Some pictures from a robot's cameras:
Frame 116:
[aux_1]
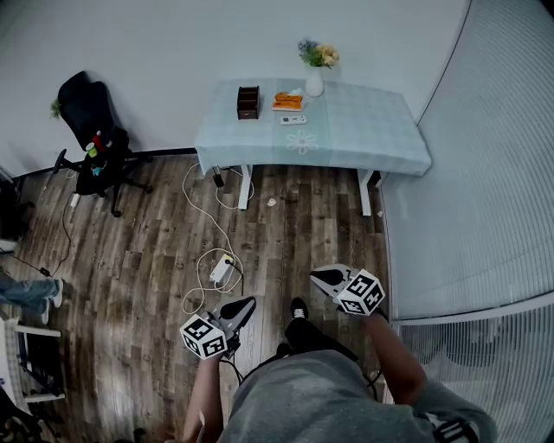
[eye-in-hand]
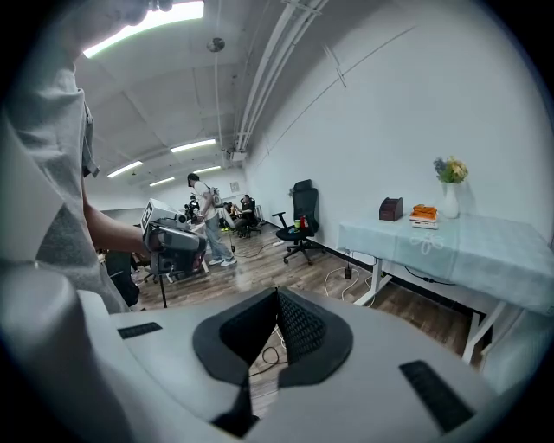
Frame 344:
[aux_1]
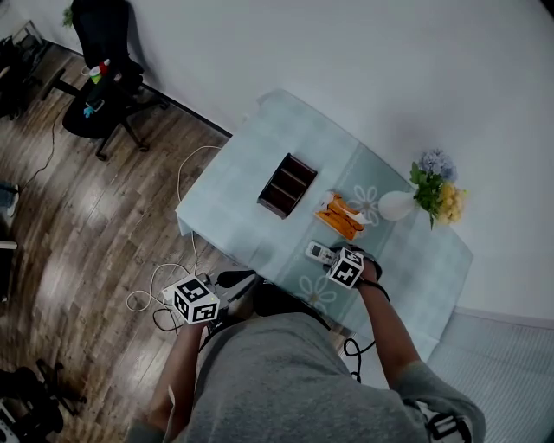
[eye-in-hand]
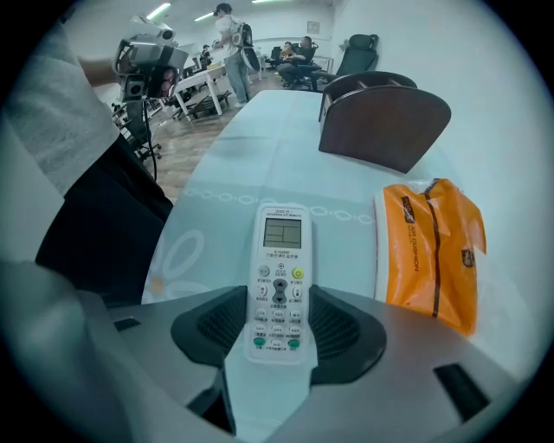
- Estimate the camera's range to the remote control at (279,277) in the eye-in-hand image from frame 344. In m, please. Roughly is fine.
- Roughly 0.1 metres from the viewpoint.
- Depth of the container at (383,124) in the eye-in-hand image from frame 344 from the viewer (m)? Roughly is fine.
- Roughly 0.1 metres.
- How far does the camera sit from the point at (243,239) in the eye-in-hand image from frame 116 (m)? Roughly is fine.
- Its depth is about 3.5 metres.
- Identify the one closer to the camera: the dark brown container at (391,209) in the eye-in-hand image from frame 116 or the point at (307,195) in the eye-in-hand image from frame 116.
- The dark brown container at (391,209) in the eye-in-hand image from frame 116 sits closer.
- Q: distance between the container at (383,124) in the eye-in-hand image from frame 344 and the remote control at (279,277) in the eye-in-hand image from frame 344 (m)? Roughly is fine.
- They're about 0.2 metres apart.
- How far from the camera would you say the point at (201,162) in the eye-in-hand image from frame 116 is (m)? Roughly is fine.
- The camera is 4.6 metres from the point at (201,162) in the eye-in-hand image from frame 116.
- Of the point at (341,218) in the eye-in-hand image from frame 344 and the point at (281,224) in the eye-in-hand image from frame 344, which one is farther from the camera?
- That's the point at (341,218) in the eye-in-hand image from frame 344.
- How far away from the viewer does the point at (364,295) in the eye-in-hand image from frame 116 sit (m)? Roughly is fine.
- Around 0.9 metres.
